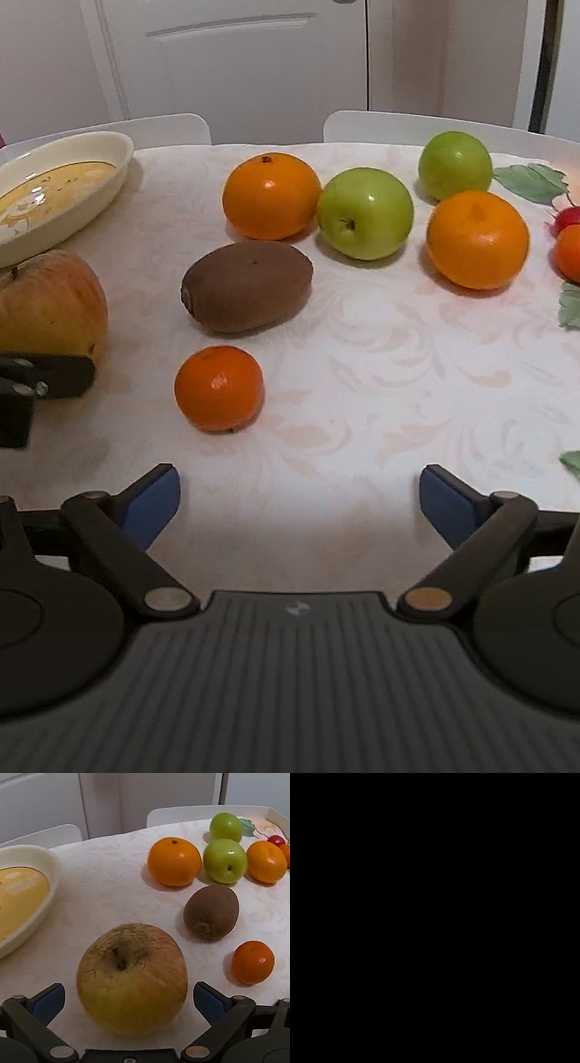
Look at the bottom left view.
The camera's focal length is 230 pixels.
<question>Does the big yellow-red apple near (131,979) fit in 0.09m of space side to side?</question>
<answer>yes</answer>
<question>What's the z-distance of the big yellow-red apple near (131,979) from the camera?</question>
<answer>roughly 0.117m</answer>
